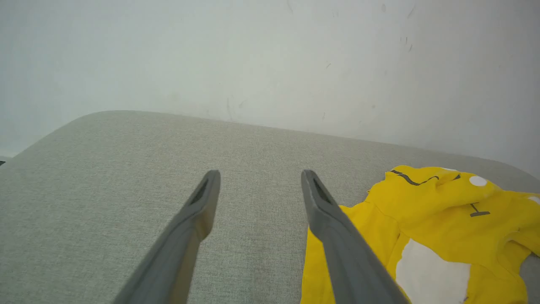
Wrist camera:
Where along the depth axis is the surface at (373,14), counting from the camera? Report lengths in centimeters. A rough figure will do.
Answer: 44 centimeters
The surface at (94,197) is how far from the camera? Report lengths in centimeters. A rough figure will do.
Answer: 23 centimeters
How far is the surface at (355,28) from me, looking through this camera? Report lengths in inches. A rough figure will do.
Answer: 18 inches
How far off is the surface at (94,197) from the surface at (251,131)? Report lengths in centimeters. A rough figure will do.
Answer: 25 centimeters
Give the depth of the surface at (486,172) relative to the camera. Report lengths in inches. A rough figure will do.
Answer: 16 inches
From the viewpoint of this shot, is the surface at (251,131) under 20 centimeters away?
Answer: no
